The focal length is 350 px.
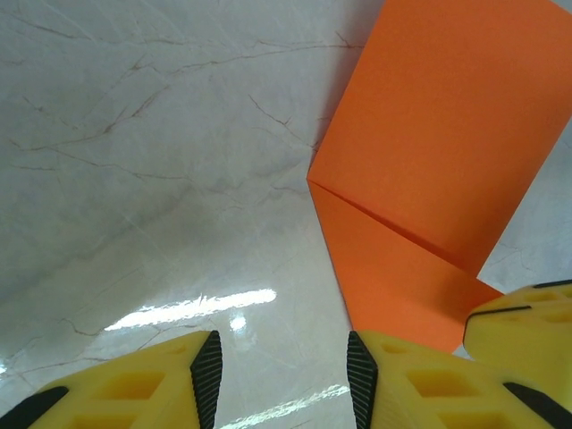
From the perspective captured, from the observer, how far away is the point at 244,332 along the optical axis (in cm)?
13.1

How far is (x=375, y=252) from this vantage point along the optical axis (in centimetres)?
14.6

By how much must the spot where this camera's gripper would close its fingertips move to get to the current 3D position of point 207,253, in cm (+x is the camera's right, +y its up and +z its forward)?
(-2.5, 2.3, 2.3)

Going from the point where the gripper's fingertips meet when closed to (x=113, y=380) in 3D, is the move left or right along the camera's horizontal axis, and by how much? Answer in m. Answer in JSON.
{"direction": "left", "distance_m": 0.033}

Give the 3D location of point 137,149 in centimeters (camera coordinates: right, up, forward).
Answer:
(-4.0, 1.9, 9.8)

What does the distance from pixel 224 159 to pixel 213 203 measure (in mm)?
15

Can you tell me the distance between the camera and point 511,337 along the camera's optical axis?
120mm

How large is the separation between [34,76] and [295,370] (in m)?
0.14

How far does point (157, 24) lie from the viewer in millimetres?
94

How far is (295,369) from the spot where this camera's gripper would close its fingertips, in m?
0.06

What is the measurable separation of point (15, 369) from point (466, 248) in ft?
0.54

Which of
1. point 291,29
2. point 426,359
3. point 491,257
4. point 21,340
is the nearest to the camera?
point 426,359

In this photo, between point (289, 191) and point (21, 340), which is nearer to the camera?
point (21, 340)

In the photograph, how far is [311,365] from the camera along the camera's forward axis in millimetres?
153

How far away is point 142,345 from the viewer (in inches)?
4.36

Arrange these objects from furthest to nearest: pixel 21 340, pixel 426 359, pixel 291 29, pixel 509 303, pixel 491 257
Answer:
1. pixel 491 257
2. pixel 509 303
3. pixel 291 29
4. pixel 21 340
5. pixel 426 359

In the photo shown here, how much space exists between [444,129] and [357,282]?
72mm

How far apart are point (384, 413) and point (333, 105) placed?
0.10m

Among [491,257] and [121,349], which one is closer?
[121,349]

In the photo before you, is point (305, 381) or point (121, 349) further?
point (305, 381)

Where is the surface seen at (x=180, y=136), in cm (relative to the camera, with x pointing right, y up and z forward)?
(-3.0, 2.4, 10.4)

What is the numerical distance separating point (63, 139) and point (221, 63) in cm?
4.9

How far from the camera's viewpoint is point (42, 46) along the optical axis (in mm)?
83

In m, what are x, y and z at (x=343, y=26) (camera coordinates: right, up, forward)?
(0.023, 0.068, 0.126)

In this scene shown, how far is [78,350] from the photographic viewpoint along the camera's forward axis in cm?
10.1

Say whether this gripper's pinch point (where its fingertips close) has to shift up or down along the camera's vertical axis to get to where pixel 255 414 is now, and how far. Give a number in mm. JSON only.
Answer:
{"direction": "down", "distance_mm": 46}

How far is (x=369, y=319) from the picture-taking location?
0.16 meters
